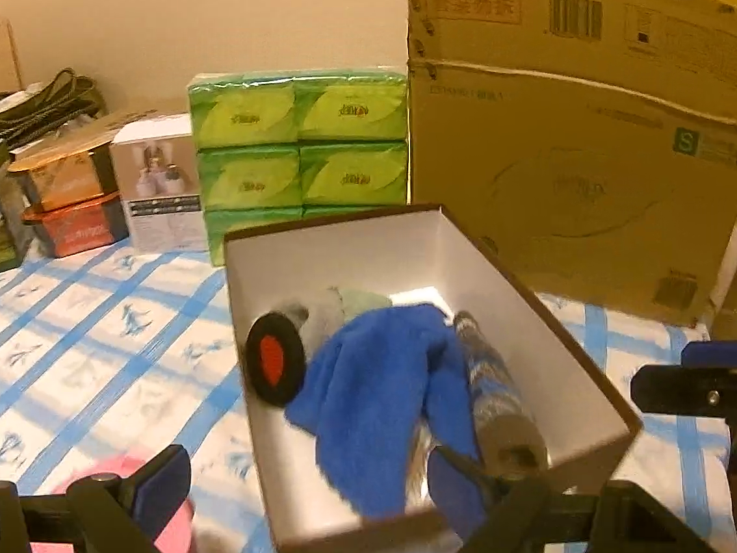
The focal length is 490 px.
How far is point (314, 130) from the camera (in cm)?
54.5
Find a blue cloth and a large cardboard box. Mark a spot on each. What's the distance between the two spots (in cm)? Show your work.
Blue cloth: at (392, 368), depth ≈ 38.6 cm
Large cardboard box: at (583, 107), depth ≈ 39.8 cm
Difference in the image plane ≈ 33.5 cm
Depth difference = 39.8 - 38.6 = 1.2 cm
Distance = sqrt(difference in the image plane^2 + depth difference^2) = sqrt(33.5^2 + 1.2^2) = 33.5 cm
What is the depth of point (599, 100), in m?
0.38
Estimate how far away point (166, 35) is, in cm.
111.4
